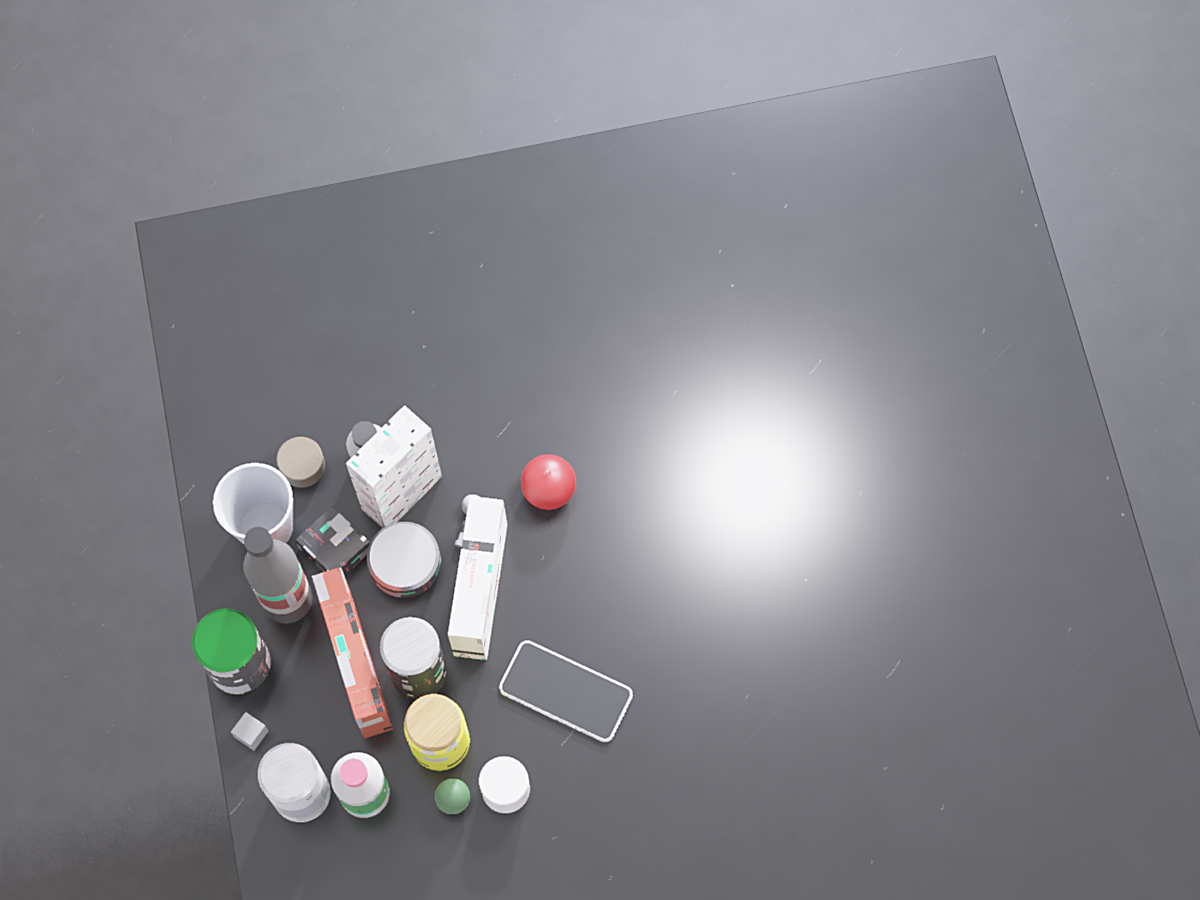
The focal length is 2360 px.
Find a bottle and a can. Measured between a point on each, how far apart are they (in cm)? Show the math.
Bottle: at (360, 785), depth ≈ 259.6 cm
Can: at (413, 657), depth ≈ 262.7 cm
Gap in the image plane ≈ 14.9 cm
Depth gap = 262.7 − 259.6 = 3.1 cm
Total distance = √(gap in the image plane² + depth gap²) = √(14.9² + 3.1²) = 15.2 cm
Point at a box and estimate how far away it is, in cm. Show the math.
Location: (333, 542)
Edges: (313, 524), (354, 565)
Span in pixels = √((354 − 313)² + (565 − 524)²) = 58 px
Real span ≈ 7.1 cm
Depth = focal length × real span / span in pixels = 2360 × 7.1 / 58 = 288.9 cm
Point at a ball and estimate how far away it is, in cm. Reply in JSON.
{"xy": [452, 796], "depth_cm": 265.7}
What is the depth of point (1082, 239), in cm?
365.1
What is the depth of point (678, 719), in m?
2.72
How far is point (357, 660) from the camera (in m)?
2.65
